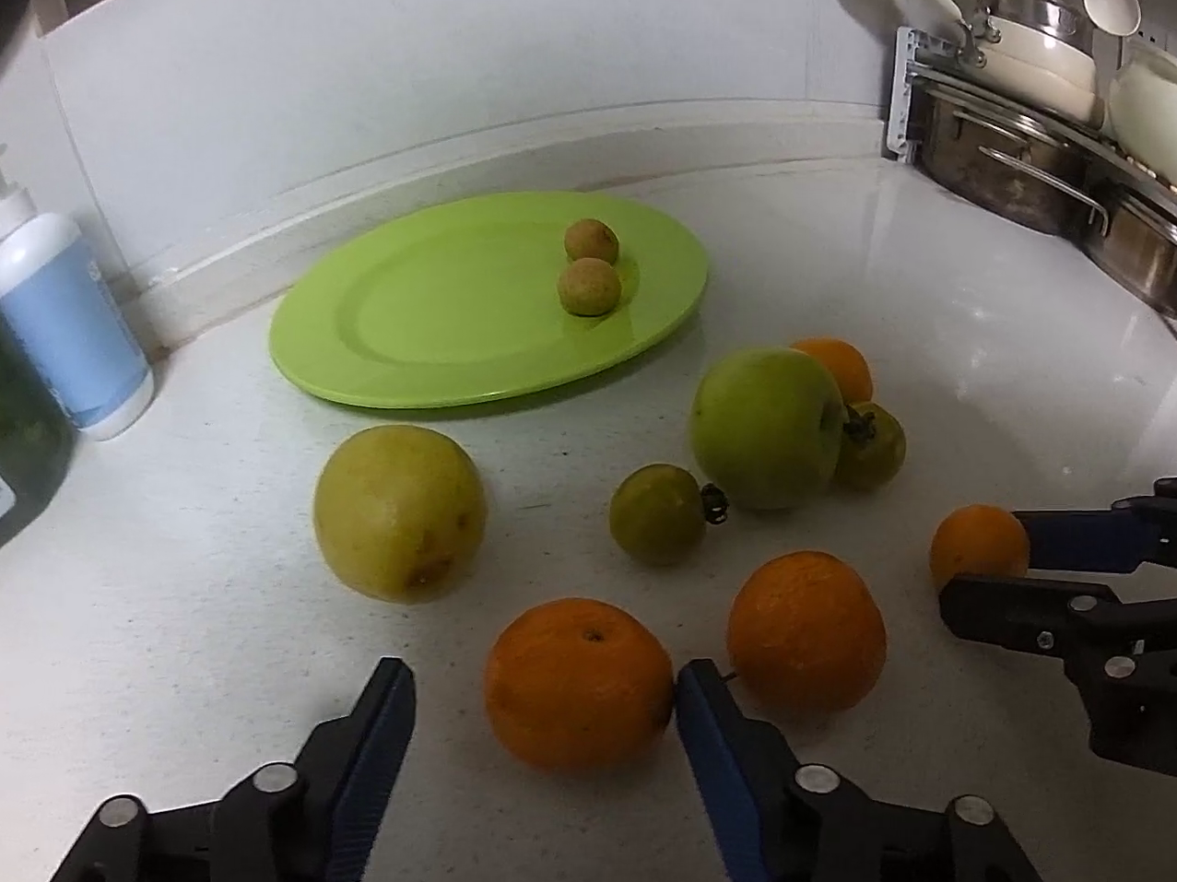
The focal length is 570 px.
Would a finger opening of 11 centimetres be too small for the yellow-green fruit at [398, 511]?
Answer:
No.
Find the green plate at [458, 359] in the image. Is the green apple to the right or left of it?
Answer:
Right.
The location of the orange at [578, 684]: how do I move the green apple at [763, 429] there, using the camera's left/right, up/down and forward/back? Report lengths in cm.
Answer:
Left by 5.2 centimetres, down by 5.7 centimetres, back by 3.3 centimetres.
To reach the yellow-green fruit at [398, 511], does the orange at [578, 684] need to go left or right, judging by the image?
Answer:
Left.
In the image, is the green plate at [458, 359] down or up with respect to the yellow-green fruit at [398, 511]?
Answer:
Up.
